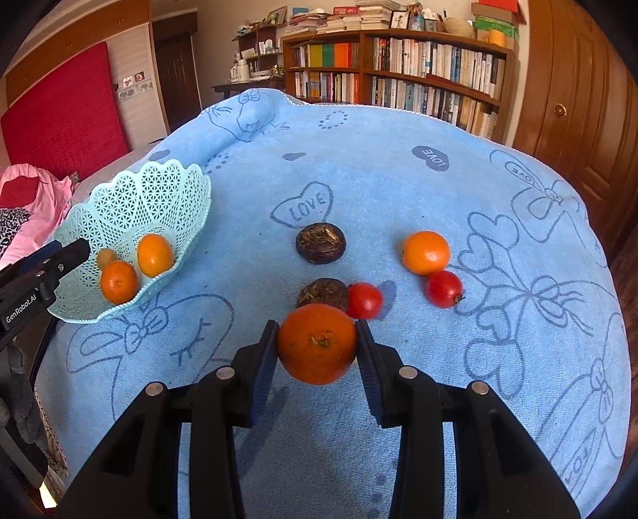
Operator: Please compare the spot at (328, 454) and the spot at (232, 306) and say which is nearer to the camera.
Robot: The spot at (328, 454), it seems.
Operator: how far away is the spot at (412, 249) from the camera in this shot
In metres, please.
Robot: The camera is 0.184 m from the spot at (412, 249).
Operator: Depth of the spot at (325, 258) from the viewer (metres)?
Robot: About 0.199 m from the camera.
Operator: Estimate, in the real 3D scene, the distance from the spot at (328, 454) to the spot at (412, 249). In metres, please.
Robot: 0.158 m or so.
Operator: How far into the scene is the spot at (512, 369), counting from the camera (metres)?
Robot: Its depth is about 0.130 m.
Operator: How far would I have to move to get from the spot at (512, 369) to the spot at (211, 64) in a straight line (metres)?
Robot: roughly 4.952 m
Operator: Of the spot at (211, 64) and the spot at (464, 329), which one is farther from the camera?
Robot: That would be the spot at (211, 64).
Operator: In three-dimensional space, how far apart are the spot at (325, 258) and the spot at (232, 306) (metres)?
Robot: They're about 0.084 m apart.
